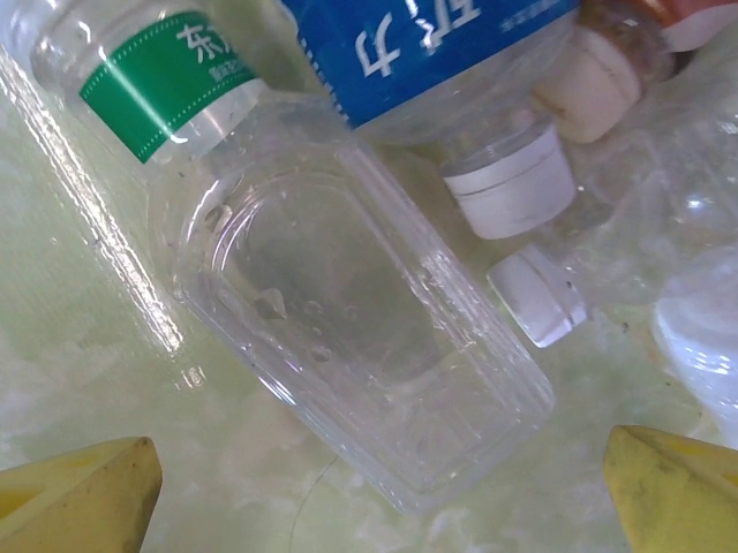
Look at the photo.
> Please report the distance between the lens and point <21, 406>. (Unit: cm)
15.3
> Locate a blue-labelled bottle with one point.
<438, 46>
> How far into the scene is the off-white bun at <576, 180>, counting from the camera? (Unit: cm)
not in the image
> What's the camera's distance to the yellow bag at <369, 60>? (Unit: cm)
not in frame
